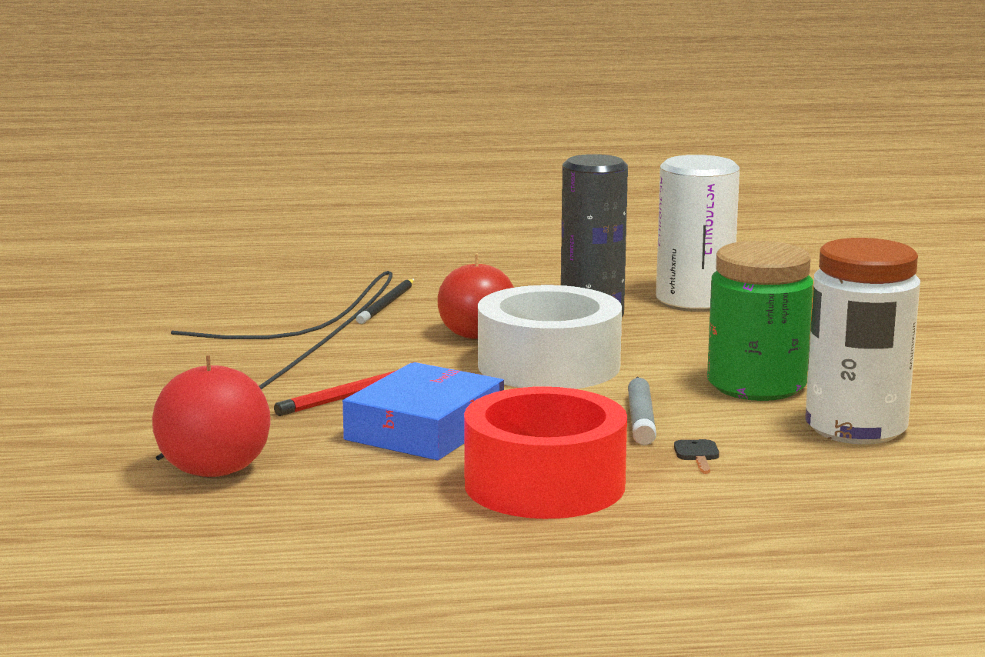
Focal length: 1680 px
closer: the key at pixel (697,451) or the point at (33,106):
the key at pixel (697,451)
depth to the box at pixel (415,409):
111 cm
the point at (343,114) distance from viewpoint:
224 cm
camera proximity the point at (276,597) vs the point at (554,296):
the point at (276,597)
the key at pixel (697,451) to the box at pixel (415,409) straight line:
19 cm
measured distance the point at (554,296) to the point at (512,351):
9 cm
the point at (199,205) or the point at (512,351) nearer camera:
the point at (512,351)
